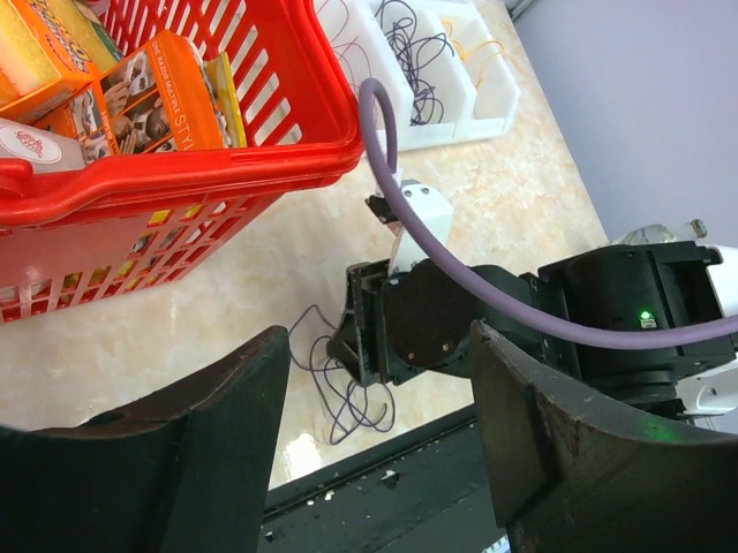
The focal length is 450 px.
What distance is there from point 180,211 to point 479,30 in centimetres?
61.4

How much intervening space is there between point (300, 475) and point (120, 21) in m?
0.393

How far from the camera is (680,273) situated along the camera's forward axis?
239 mm

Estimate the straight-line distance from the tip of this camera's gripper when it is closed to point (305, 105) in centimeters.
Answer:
13.6

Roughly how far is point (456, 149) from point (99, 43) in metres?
0.458

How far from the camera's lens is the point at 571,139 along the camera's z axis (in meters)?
0.906

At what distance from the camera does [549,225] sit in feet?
2.362

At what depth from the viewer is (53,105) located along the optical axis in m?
0.284

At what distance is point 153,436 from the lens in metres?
0.063

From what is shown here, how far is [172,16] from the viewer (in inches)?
12.06

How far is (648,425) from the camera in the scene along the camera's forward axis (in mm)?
68

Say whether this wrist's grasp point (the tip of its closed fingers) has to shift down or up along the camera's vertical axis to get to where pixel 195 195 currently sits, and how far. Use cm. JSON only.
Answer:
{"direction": "up", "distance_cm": 5.1}

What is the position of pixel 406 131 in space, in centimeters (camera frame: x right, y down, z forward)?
(3.8, -17.3, 53.6)

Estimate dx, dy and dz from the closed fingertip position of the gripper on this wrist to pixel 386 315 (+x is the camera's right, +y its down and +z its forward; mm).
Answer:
(6, 2, 104)

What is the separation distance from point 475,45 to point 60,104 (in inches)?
22.59

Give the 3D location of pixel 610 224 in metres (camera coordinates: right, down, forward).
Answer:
(0.444, -0.100, 0.843)

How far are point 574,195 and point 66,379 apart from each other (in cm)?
78.3

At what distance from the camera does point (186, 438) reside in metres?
0.072

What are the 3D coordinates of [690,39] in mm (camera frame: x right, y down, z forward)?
(516, -389, 730)

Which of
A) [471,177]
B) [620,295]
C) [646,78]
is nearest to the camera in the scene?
[620,295]

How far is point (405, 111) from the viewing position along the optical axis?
512mm

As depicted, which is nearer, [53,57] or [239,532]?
[239,532]

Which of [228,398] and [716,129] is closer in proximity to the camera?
[228,398]

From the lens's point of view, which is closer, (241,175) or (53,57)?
(241,175)

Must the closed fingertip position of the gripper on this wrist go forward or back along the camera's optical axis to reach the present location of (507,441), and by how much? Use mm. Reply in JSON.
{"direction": "back", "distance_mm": 45}

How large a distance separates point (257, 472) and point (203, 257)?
237 mm

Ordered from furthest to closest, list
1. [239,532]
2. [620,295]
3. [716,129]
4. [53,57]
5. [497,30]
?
1. [497,30]
2. [716,129]
3. [53,57]
4. [620,295]
5. [239,532]
